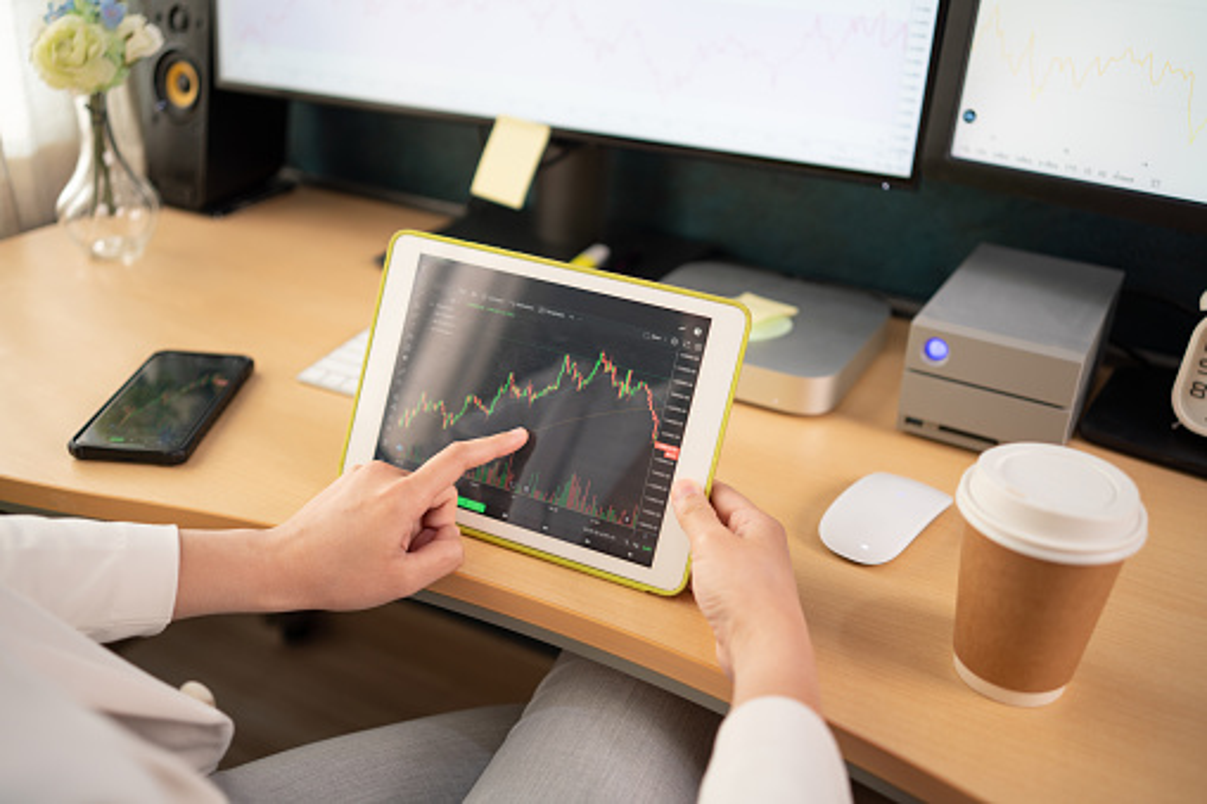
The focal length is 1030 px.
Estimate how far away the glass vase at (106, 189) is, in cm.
115.8
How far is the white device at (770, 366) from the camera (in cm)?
98.6
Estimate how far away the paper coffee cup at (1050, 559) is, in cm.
58.9
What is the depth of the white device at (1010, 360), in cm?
86.8
